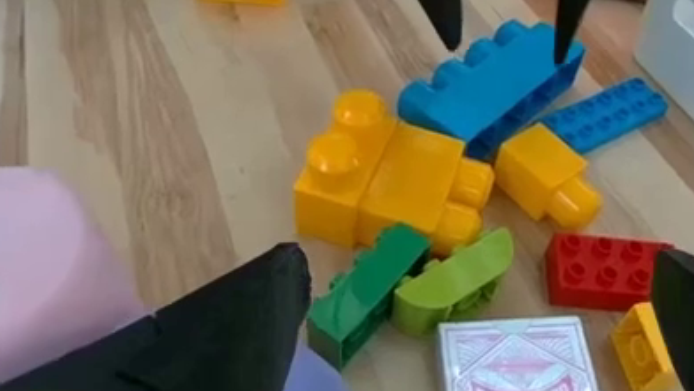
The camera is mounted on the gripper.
**Question:** How much farther off is the thin blue plate seen at [595, 117] than the card seen at [524, 372]?
**Answer:** ~106 mm

**Question:** What's the range from the camera to the red block seen at [604, 268]?
**Answer:** ~268 mm

**Question:** What's the depth of pixel [160, 85] in this frame?
**Answer:** ~374 mm

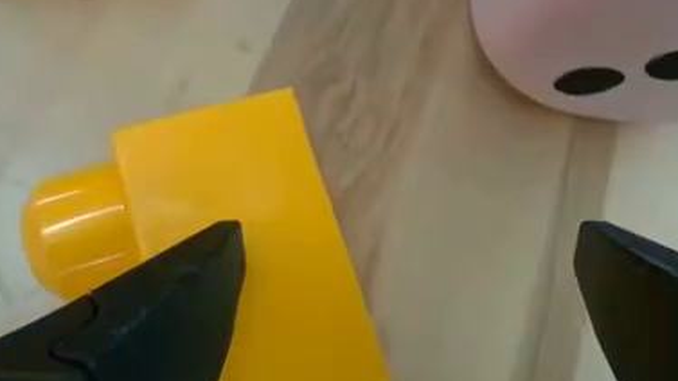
**Question:** What's the range from the camera to pixel [653, 29]?
**Answer:** ~116 mm

**Question:** What's the depth of the yellow block seen at [276, 270] in this frame?
**Answer:** ~113 mm

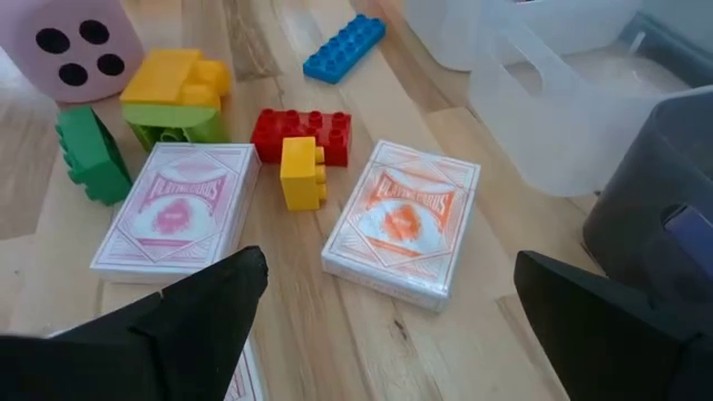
**Question:** What's the range from the camera to the cards seen at [403, 233]?
**Answer:** ~192 mm

**Question:** What's the depth of pixel [292, 62] in this frame?
**Answer:** ~321 mm

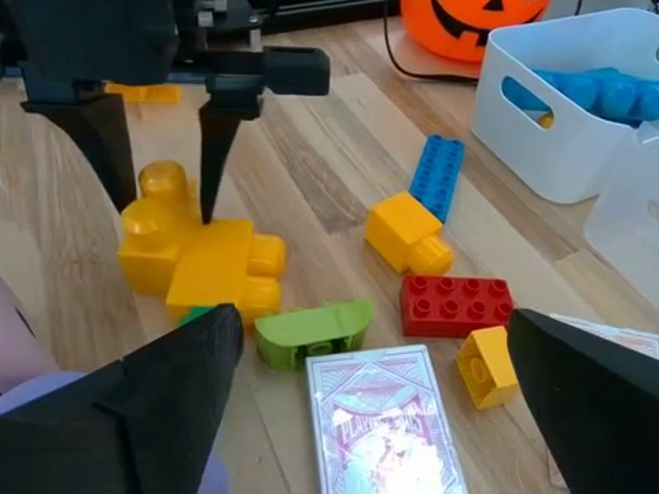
**Question:** What's the range from the camera to the card seen at [383, 410]?
**Answer:** ~218 mm

**Question:** What's the depth of the red block seen at [457, 302] in this frame?
**Answer:** ~257 mm

